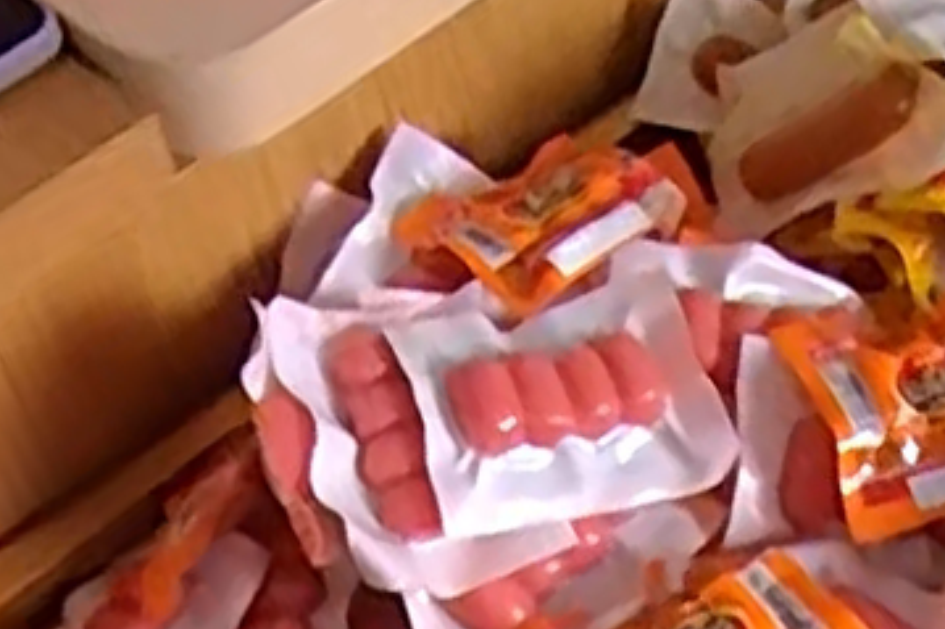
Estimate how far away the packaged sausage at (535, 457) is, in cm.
45.0
